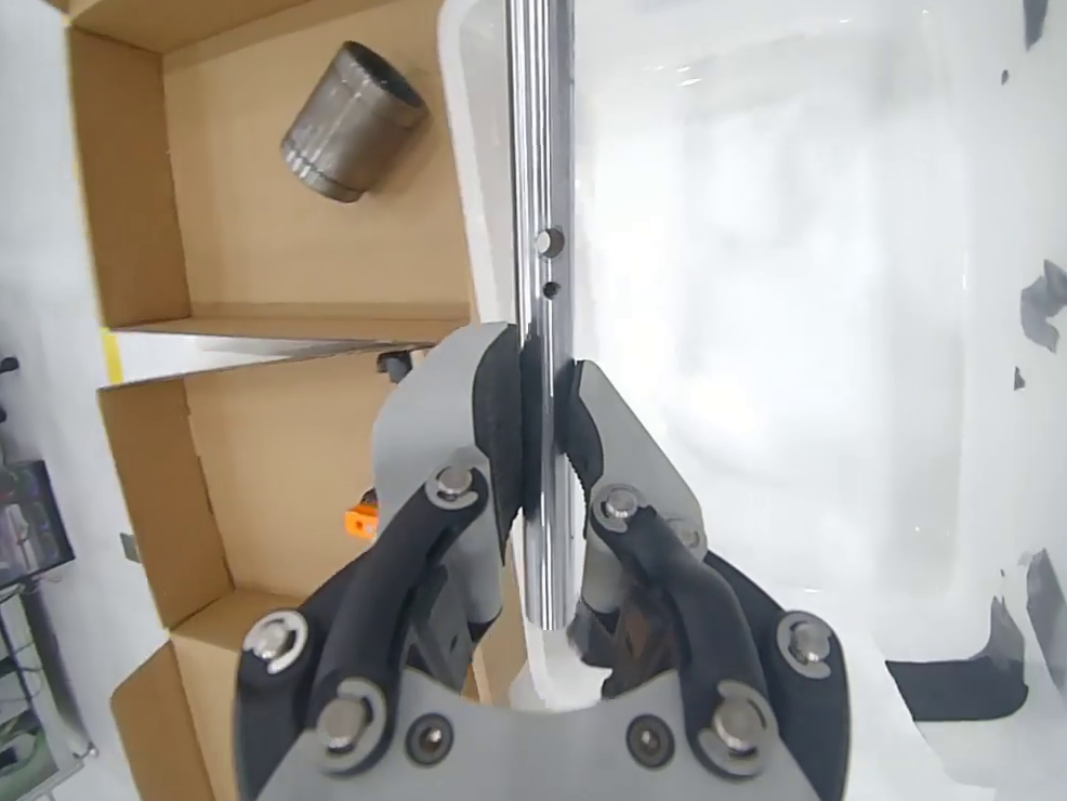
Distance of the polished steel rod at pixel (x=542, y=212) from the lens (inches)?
4.7 in
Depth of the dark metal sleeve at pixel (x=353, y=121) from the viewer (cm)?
26.8 cm
